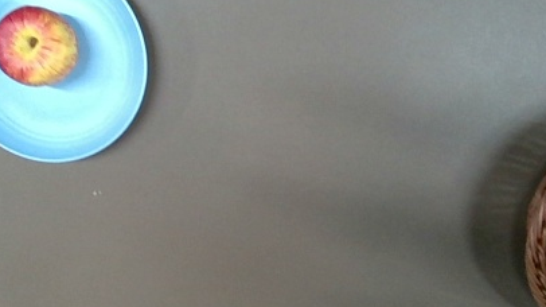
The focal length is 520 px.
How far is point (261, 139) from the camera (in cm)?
53.8
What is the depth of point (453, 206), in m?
0.55
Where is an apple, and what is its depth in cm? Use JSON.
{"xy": [34, 38], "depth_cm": 46.1}
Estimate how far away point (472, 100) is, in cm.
51.7
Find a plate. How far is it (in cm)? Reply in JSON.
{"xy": [69, 120], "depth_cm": 53.2}
